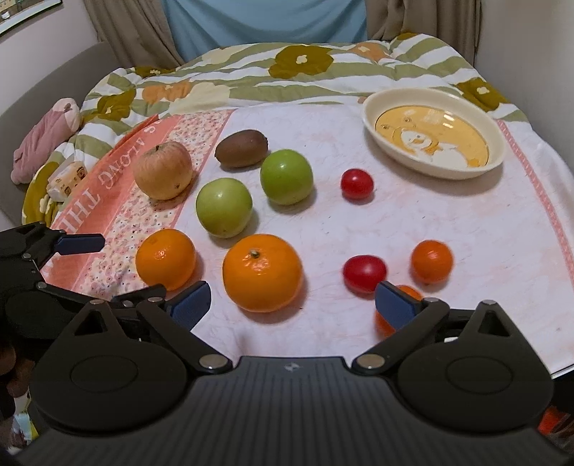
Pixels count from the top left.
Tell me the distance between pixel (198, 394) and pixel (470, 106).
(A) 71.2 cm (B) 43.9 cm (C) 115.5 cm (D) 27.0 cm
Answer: (B)
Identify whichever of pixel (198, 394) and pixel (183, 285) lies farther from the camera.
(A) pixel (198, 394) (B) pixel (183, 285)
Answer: (B)
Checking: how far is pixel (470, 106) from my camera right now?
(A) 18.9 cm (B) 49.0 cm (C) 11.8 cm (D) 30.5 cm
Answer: (D)
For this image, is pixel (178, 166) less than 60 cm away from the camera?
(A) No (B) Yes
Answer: (B)
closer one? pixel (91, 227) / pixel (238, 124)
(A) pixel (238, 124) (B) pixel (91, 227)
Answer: (B)
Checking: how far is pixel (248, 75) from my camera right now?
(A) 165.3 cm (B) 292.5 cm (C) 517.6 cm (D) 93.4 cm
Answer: (D)
